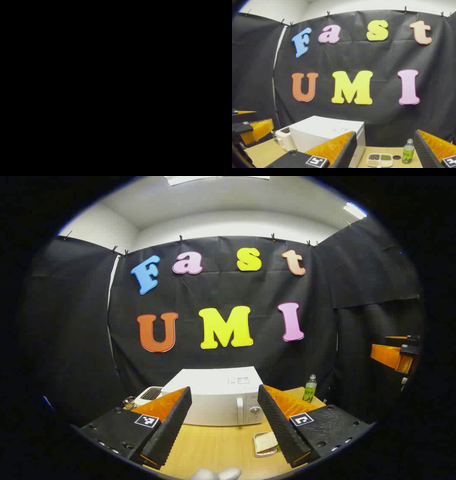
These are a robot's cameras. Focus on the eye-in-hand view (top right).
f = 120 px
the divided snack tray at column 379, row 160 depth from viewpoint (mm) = 554
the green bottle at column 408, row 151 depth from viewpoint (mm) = 449
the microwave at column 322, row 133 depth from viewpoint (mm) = 582
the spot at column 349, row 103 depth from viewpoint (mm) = 974
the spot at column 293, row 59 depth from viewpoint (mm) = 1226
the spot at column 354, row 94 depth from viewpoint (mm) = 971
